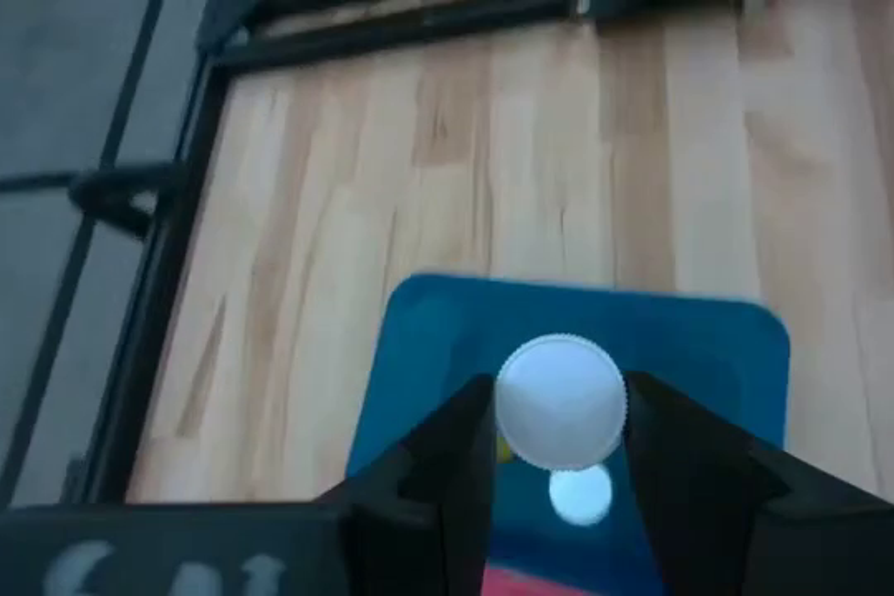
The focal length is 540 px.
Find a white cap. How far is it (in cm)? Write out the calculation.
Location: (560, 383)
Edges: (560, 335), (560, 469)
Apparent size = 469 - 335 = 134 px
True size ≈ 2.3 cm
Depth = focal length × true size / apparent size = 540 × 2.3 / 134 = 9.3 cm
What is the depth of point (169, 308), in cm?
39.8
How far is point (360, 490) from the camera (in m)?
0.061
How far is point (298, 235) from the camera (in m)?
0.388
